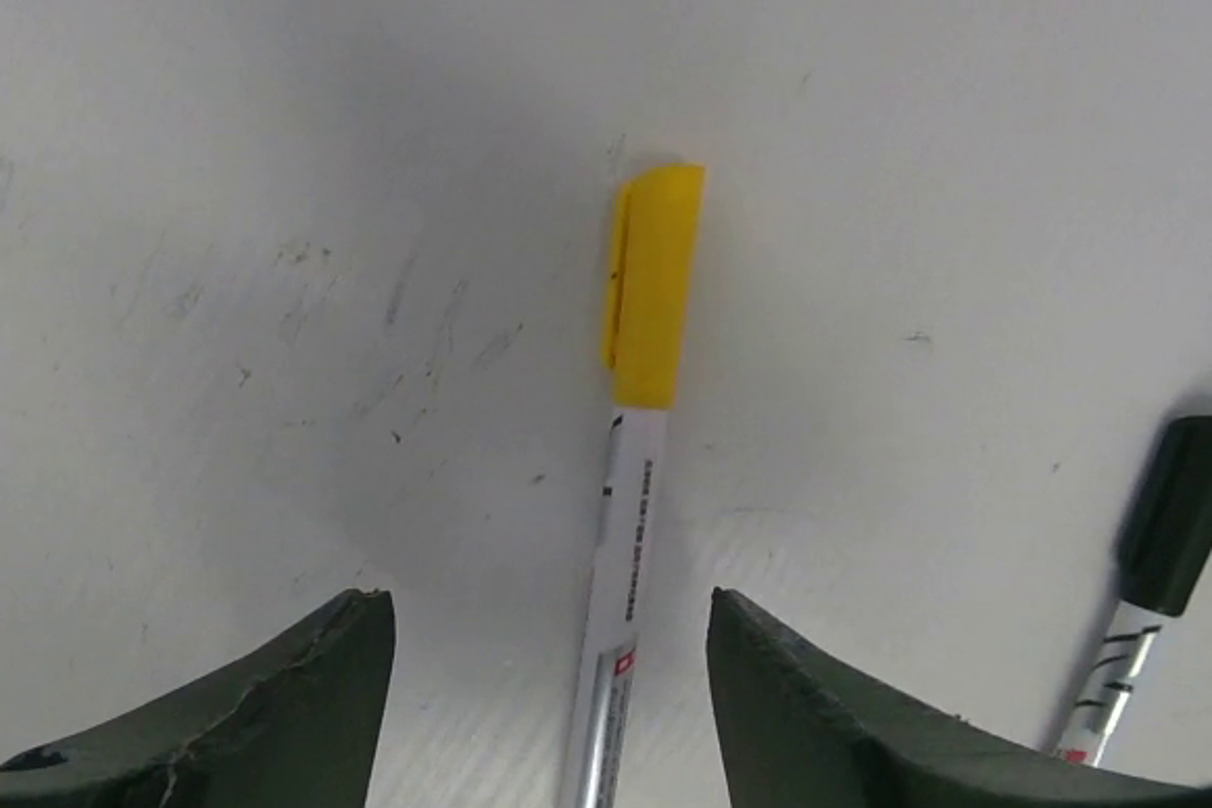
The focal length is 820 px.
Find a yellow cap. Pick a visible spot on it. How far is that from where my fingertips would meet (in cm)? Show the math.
Where the fingertips would meet: pixel (546, 608), depth ≈ 14.9 cm
Yellow cap: pixel (658, 207), depth ≈ 14.1 cm
Forward = object depth - fingertip depth = 14.1 - 14.9 = -0.8 cm
Right of the fingertips ≈ 1.9 cm
Down from the fingertips ≈ -7.0 cm
Distance = √(forward² + right² + down²) = √((-0.8)² + 1.9² + (-7.0)²) = 7.3 cm
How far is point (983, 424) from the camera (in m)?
0.16
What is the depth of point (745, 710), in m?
0.11
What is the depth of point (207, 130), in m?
0.14
